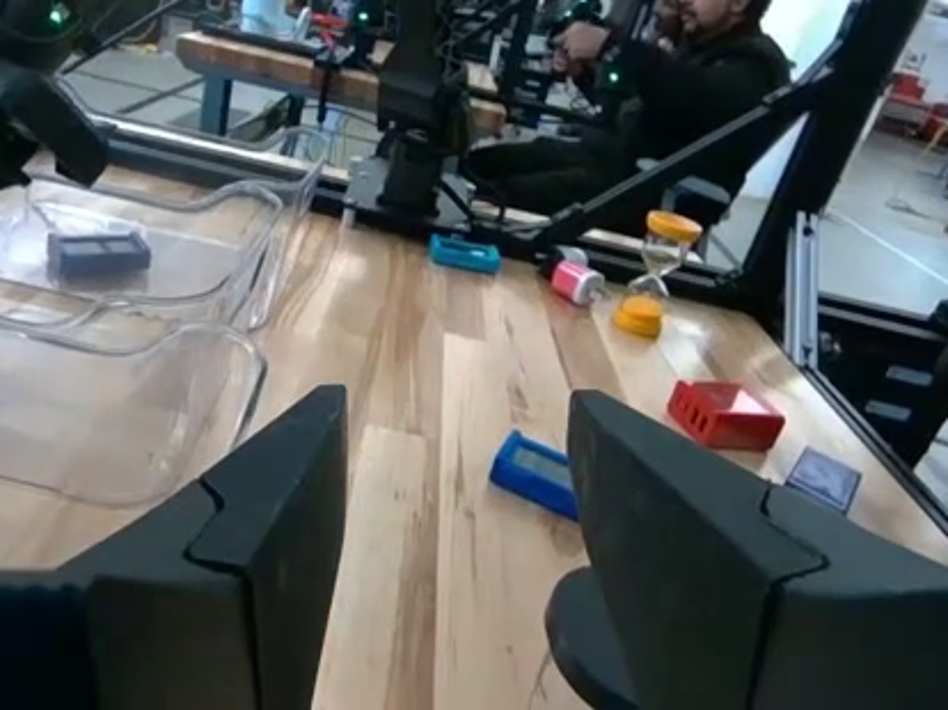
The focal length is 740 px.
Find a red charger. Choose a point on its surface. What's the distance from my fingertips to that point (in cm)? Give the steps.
Where the fingertips would meet: at (459, 433), depth ≈ 11.0 cm
Red charger: at (722, 415), depth ≈ 45.7 cm
Forward = object depth - fingertip depth = 45.7 - 11.0 = 34.7 cm
Right of the fingertips ≈ 19.5 cm
Down from the fingertips ≈ 5.0 cm
Straight-line distance = √(forward² + right² + down²) = √(34.7² + 19.5² + 5.0²) = 40.1 cm
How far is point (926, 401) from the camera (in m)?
0.953
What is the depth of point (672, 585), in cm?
7.5
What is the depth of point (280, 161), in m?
0.721
